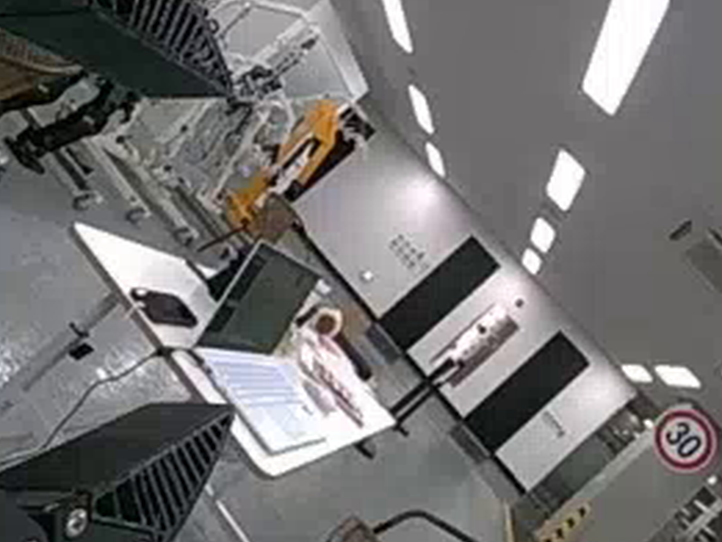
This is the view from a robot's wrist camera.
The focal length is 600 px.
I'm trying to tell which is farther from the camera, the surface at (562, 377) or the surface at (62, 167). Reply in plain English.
The farther one is the surface at (562, 377).
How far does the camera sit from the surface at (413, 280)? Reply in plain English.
About 29.8 feet.
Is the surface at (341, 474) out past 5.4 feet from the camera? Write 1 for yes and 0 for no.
1
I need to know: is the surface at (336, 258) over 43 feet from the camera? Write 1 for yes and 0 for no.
0
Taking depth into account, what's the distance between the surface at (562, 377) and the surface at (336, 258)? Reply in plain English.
Straight line: 12.9 feet.
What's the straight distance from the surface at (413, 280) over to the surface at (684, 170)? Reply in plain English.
Roughly 19.2 feet.
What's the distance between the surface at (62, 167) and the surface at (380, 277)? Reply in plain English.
About 19.6 feet, straight-line.
